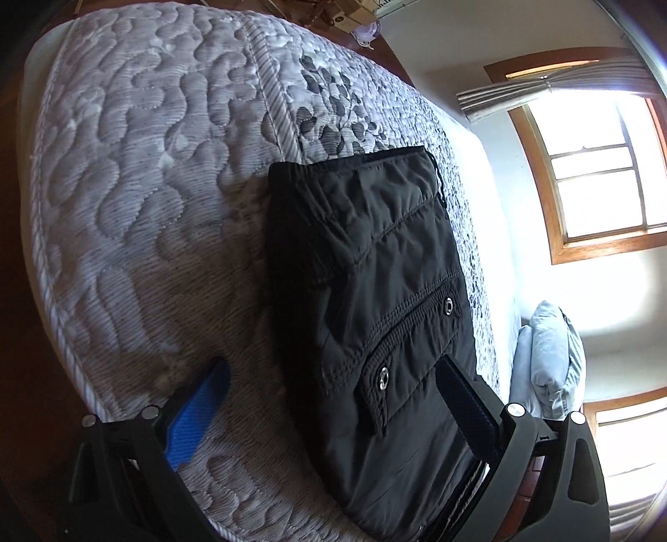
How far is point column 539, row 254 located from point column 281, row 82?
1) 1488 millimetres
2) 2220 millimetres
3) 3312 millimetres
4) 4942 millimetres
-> 2
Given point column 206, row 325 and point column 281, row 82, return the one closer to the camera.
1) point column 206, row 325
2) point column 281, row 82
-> 1
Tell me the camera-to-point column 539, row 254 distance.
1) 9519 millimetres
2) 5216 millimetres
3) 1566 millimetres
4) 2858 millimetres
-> 3
